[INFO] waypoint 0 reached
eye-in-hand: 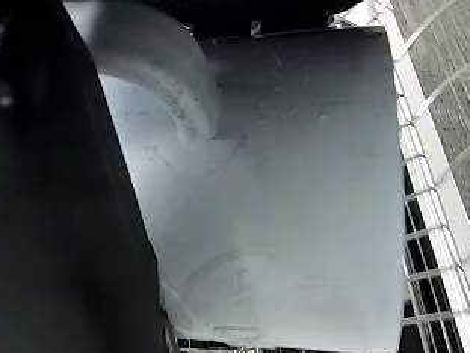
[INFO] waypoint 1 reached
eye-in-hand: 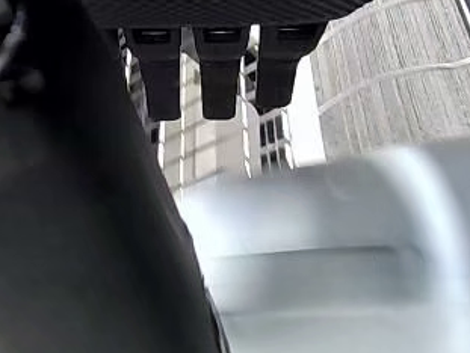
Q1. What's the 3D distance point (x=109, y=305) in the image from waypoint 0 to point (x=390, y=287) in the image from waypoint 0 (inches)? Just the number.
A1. 2.3

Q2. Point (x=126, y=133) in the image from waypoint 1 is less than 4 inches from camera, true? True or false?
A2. true

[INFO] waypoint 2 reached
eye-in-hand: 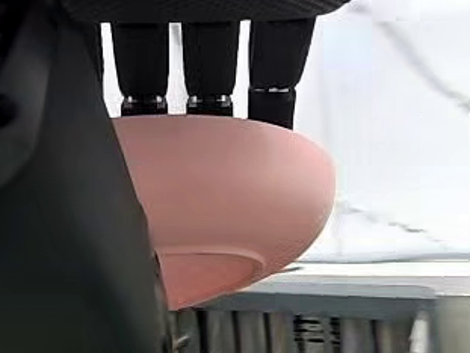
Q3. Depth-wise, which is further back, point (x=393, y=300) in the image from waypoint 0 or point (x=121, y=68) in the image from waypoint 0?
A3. point (x=393, y=300) in the image from waypoint 0

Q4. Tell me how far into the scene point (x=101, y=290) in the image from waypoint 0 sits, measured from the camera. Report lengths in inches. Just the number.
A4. 2.4

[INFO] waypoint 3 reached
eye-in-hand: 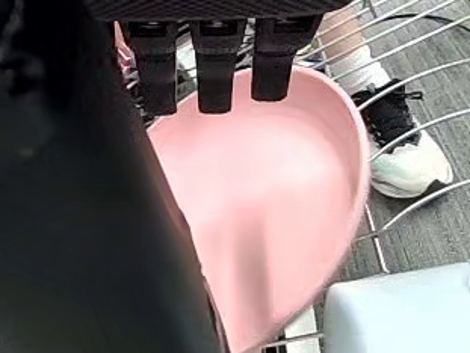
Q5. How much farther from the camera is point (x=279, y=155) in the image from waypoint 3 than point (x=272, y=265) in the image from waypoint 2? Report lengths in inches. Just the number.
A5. 4.8

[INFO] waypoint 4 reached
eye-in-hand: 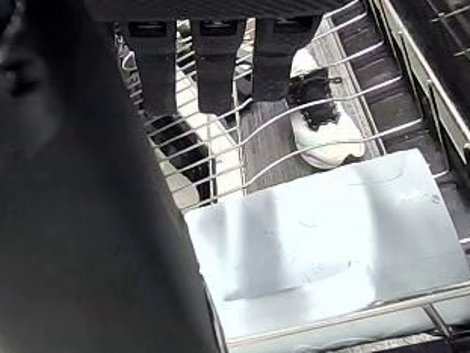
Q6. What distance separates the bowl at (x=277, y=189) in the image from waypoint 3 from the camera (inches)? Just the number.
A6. 10.1

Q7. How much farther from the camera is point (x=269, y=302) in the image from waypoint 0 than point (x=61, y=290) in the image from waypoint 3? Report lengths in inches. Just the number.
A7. 1.4

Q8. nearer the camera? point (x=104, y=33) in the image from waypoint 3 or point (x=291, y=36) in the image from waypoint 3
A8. point (x=104, y=33) in the image from waypoint 3

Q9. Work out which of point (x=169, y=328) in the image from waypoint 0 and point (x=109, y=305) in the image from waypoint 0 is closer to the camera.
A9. point (x=109, y=305) in the image from waypoint 0

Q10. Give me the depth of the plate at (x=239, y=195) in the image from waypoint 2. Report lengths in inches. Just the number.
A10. 4.9

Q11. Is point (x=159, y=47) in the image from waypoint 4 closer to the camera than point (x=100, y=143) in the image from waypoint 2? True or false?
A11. false

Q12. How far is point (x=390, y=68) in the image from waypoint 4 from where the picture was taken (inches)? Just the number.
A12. 11.8

